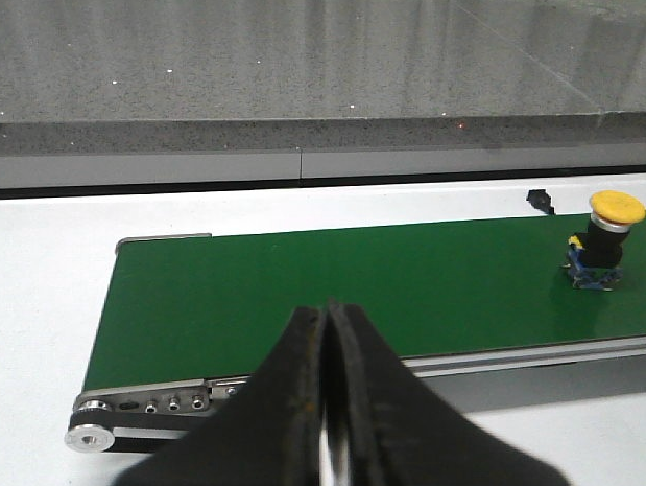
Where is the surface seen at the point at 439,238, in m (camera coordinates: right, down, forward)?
(0.105, -0.004, 0.459)

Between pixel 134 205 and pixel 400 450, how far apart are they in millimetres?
589

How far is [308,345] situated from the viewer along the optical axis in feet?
0.319

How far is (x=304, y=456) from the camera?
65 millimetres

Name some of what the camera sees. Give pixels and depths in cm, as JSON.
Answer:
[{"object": "yellow button", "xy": [603, 239], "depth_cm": 38.9}, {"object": "roller", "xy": [91, 438], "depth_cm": 30.9}]

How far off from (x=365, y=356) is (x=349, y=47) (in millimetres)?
772

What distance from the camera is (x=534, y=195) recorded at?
627 millimetres

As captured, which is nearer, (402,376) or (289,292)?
(402,376)

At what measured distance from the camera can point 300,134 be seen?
596mm

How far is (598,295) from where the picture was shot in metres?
0.406

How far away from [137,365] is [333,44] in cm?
61.8

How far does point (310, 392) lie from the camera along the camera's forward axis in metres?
0.080

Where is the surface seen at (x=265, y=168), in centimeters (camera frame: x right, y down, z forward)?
(-7.1, -9.1, 62.8)

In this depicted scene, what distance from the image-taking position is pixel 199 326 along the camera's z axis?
368mm

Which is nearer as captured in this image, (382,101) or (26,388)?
(26,388)

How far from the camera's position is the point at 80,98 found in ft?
1.960

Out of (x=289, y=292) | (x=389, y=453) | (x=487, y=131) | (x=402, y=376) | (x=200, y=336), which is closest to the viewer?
(x=389, y=453)

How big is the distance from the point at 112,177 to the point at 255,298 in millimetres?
316
